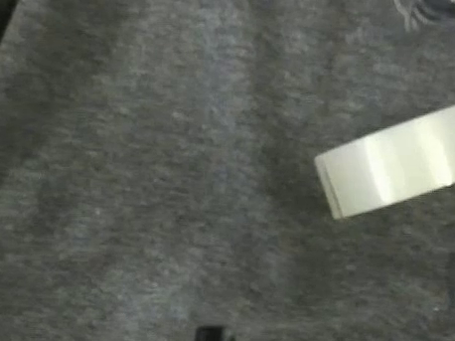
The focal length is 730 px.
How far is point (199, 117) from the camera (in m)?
0.234
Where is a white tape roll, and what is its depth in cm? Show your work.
Location: (410, 159)
Endpoints: (397, 124), (421, 194)
Size in the image = √((421 - 397)² + (194 - 124)²) = 74 px
True size ≈ 2.1 cm
Depth = focal length · true size / size in the image = 730 · 2.1 / 74 = 20.7 cm
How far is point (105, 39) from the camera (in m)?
0.224
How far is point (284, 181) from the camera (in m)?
0.240
